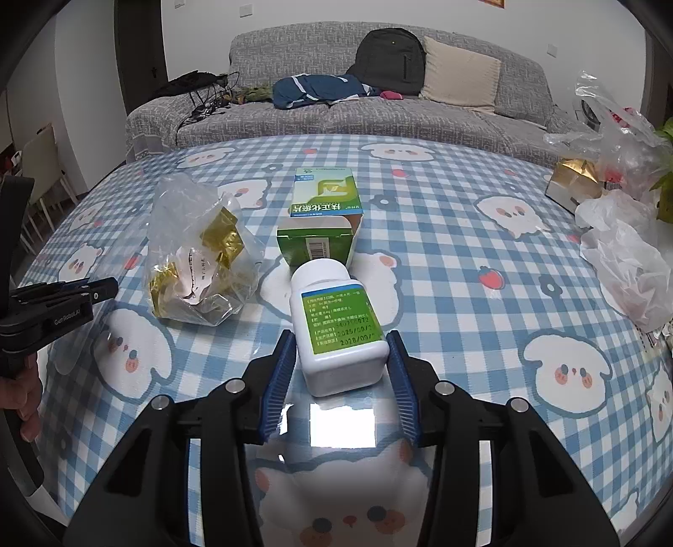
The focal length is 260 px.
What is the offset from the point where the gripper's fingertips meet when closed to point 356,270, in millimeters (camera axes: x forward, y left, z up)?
(66, -9, 39)

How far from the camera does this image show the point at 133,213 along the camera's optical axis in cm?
26.7

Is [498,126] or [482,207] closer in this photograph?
[482,207]

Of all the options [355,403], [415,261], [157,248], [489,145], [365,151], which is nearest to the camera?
[355,403]

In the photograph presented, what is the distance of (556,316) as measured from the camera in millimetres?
161

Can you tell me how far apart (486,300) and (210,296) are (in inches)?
7.51

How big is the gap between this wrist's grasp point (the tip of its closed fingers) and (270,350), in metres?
0.052

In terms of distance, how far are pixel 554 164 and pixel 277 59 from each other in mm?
1411

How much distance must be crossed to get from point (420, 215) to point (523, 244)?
115 mm

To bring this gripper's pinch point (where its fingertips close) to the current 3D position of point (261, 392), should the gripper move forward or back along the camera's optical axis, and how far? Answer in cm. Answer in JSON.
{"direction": "back", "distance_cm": 5.7}

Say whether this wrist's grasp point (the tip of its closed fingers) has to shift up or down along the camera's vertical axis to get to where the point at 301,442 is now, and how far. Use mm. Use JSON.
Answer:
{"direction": "down", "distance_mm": 52}

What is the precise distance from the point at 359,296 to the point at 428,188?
0.215 metres

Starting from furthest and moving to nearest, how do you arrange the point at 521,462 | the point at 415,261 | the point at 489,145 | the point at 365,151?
the point at 489,145 > the point at 365,151 > the point at 415,261 > the point at 521,462

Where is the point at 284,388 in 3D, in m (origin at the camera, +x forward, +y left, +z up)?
(0.090, 0.022, -0.043)

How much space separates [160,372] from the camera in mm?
133

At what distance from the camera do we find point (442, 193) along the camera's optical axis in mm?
277

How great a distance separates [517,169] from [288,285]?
440 mm

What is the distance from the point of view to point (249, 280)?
0.526ft

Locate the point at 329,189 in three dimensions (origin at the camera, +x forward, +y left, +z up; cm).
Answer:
(18.4, 1.0, 6.2)

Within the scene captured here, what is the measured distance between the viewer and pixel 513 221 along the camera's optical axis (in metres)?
0.247

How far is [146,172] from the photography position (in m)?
0.371

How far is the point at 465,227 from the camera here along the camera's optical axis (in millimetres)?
233

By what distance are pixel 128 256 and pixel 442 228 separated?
0.330 metres

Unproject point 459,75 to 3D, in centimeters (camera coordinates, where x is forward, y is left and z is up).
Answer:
(90.2, -57.0, 97.3)

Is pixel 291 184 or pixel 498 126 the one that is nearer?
pixel 291 184

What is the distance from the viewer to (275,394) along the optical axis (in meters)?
0.076

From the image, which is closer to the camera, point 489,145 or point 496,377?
point 496,377
